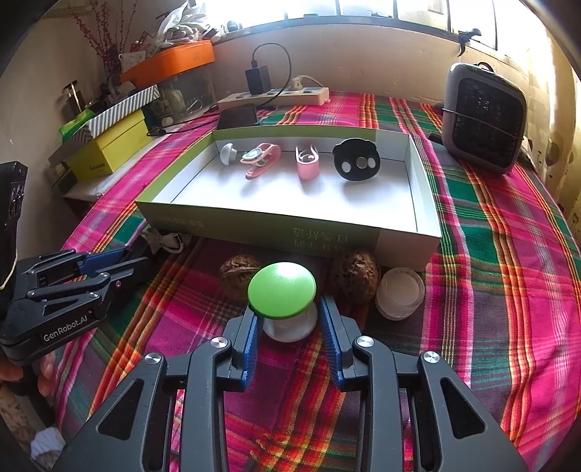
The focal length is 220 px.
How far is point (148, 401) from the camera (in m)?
0.043
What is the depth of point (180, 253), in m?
0.172
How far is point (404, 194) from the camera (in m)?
0.178
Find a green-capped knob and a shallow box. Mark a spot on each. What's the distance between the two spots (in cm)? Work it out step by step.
Green-capped knob: pixel (281, 289), depth ~ 10.3 cm
Shallow box: pixel (386, 214), depth ~ 16.6 cm
Gap across the image ~ 9.3 cm
Depth gap = 16.6 - 10.3 = 6.3 cm
Straight-line distance = sqrt(gap across the image**2 + depth gap**2) = sqrt(9.3**2 + 6.3**2) = 11.2 cm
